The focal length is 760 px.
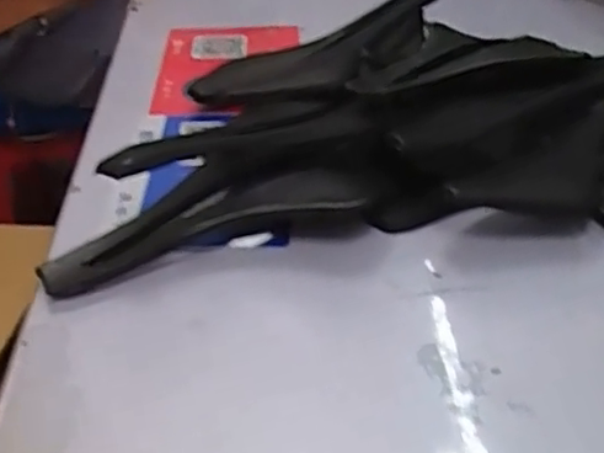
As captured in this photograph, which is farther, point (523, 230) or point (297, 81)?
point (297, 81)

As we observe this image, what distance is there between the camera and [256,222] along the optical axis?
1.486ft

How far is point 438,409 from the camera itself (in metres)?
0.365

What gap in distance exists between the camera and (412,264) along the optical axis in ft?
1.459

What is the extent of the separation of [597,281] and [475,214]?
0.086 m

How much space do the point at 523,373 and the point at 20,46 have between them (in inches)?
40.65

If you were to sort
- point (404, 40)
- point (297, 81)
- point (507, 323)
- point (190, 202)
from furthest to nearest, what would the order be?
point (404, 40) > point (297, 81) > point (190, 202) > point (507, 323)

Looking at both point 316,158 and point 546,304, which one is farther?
point 316,158

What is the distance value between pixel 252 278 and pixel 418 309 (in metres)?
0.098

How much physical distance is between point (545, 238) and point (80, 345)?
0.282 m

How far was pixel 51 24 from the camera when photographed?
114.9 centimetres

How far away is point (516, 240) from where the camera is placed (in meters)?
0.466

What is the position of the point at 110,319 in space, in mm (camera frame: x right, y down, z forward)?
(-106, 52, 426)

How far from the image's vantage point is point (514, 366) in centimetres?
38.5

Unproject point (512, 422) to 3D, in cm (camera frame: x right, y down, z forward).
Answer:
(10.1, 9.4, 35.8)

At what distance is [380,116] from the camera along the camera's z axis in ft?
1.577

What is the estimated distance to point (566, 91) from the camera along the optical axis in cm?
52.5

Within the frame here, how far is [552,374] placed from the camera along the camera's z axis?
1.243 feet

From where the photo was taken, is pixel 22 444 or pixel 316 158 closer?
pixel 22 444

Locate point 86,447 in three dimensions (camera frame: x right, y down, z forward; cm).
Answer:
(-10.0, 10.3, 35.7)

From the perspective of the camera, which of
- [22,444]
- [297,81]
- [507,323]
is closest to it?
[22,444]

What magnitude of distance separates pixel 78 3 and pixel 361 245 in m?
0.890

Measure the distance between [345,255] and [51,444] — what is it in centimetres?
19.3
